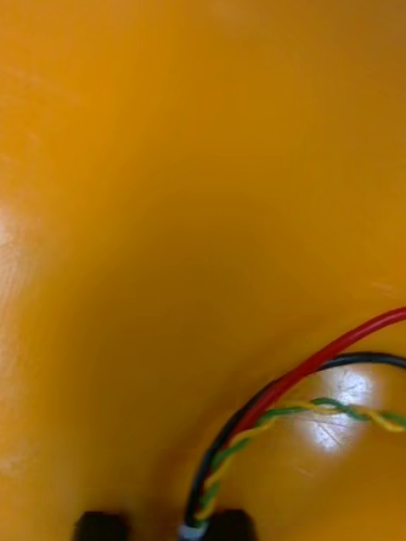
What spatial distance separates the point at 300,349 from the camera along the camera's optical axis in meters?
0.084

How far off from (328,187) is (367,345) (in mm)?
30

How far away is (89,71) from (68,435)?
6.3 centimetres

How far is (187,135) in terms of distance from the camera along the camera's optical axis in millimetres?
69

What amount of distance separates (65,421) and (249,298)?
41 millimetres

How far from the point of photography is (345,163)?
0.237 feet

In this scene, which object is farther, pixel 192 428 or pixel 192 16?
pixel 192 428

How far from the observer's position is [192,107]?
68 mm

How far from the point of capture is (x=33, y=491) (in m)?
0.092

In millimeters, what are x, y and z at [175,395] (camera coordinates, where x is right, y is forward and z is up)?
(-5, 85, -23)

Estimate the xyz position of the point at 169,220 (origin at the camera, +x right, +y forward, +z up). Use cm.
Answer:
(-0.5, 7.3, 0.8)

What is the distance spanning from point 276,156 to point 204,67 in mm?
16

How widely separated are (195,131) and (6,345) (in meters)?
0.047

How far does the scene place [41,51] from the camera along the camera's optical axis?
63mm

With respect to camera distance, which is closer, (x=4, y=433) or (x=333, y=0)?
(x=333, y=0)

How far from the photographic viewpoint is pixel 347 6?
6.5 cm

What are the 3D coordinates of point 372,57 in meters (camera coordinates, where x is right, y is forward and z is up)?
(0.023, 0.067, 0.029)

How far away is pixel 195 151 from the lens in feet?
0.229

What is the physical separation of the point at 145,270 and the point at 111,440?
3.5 centimetres

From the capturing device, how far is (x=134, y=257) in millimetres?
75

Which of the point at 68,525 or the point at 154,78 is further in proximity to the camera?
the point at 68,525
